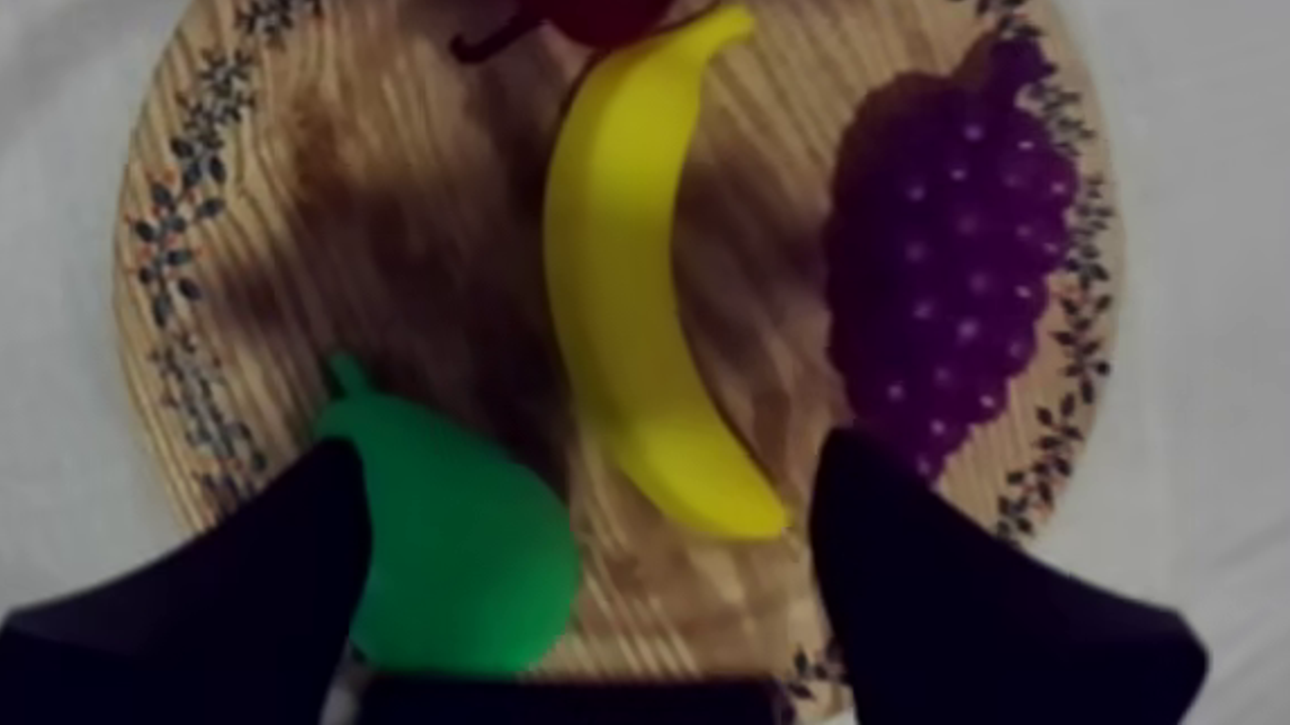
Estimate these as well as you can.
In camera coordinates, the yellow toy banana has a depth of 20 centimetres.
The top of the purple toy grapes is 5 centimetres above the table.
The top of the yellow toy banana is 3 centimetres above the table.
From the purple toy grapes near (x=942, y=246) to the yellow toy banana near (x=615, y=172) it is 8 centimetres.
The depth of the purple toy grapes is 21 centimetres.
